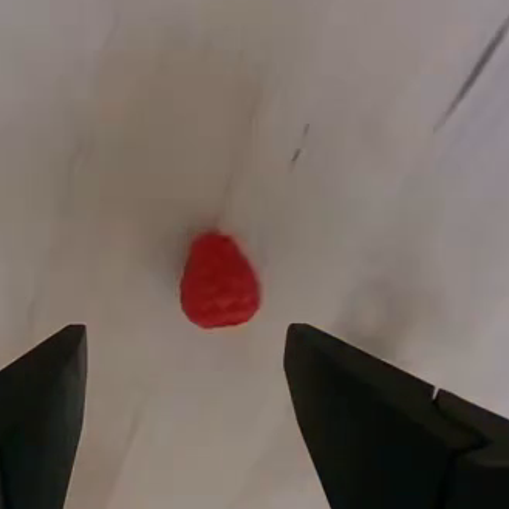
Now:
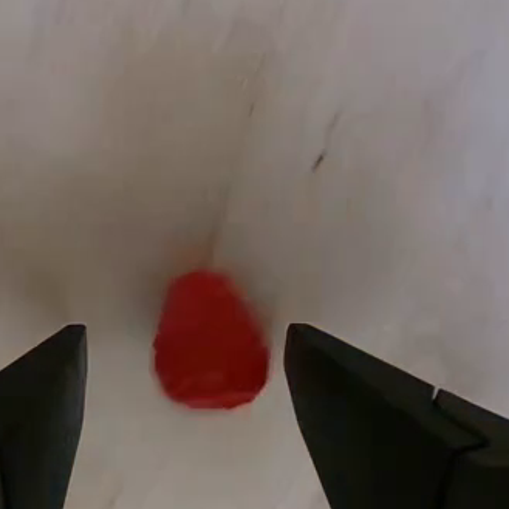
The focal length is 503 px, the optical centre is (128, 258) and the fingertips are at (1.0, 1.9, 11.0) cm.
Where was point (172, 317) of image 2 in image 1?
[191, 266]
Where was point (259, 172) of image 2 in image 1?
[253, 163]
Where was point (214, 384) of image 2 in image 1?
[222, 307]
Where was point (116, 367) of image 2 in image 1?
[150, 301]
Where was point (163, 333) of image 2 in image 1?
[185, 277]
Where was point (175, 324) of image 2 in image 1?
[194, 271]
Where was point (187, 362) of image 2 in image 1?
[204, 296]
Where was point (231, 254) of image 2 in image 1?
[233, 219]
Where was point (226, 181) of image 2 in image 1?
[231, 169]
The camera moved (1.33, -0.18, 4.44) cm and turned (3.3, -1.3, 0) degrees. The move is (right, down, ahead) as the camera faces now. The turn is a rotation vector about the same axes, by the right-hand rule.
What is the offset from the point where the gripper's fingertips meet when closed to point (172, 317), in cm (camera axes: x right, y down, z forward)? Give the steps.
Match in image 1: (191, 266)
Lens distortion: small
With the camera's turn undone = (191, 266) rotated by (-3.3, 1.3, 0) degrees = (203, 295)
Parallax in x = 203 - 172 = 31 px
Pixels from centre = 203 - 128 = 75 px
Depth = (focal length * move right - pixels from centre * move ahead) / parallax = (503 * 1.33 - 75 * 4.44) / 31 = (668.99 - 333) / 31 = 335.99 / 31 = 10.8 cm
Right of the camera = (x - centre x) * depth / focal length = (172 - 128) * 10.8 / 503 = 0.9 cm
Down from the camera = (y - centre y) * depth / focal length = (317 - 258) * 10.8 / 503 = 1.3 cm
Offset = (right, down, depth) - fingertips = (0.9, 1.3, 10.8) - (1.0, 1.9, 11.0) = (-0.1, -0.6, -0.2) cm
Between the fingers? yes
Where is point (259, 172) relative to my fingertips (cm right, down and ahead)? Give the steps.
Match in image 1: (253, 163)
Lens distortion: small
With the camera's turn undone = (253, 163) rotated by (-3.3, 1.3, 0) degrees = (264, 192)
Parallax in y = 192 - 172 = 20 px
Pixels from centre = 192 - 258 = -66 px
Depth = (focal length * move down - pixels from centre * move ahead) / parallax = (503 * (-0.18) - (-66) * 4.44) / 20 = (-90.54 - (-293.04)) / 20 = 202.5 / 20 = 10.1 cm
Right of the camera = (x - centre x) * depth / focal length = (259 - 128) * 10.1 / 503 = 2.6 cm
Down from the camera = (y - centre y) * depth / focal length = (172 - 258) * 10.1 / 503 = -1.7 cm
Offset = (right, down, depth) - fingertips = (2.6, -1.7, 10.1) - (1.0, 1.9, 11.0) = (1.6, -3.6, -0.9) cm
Between the fingers? no
